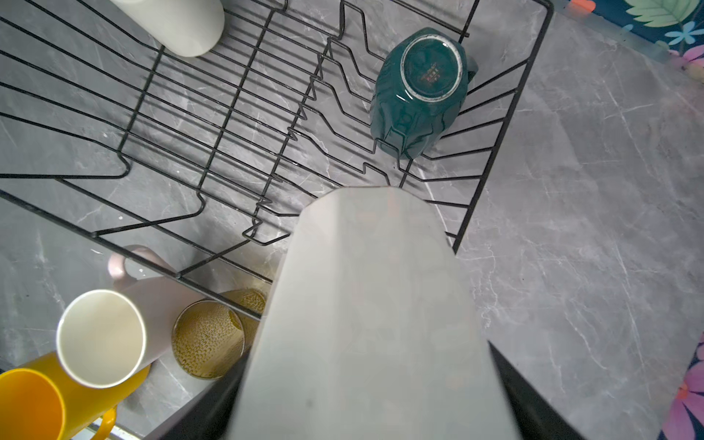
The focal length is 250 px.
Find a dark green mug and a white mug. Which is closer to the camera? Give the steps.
Dark green mug: at (426, 74), depth ≈ 18.2 cm
White mug: at (113, 332), depth ≈ 25.0 cm
Compare the depths: 18.2 < 25.0
Answer: dark green mug
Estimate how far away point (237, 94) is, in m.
0.316
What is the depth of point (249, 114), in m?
0.319
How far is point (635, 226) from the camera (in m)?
0.313
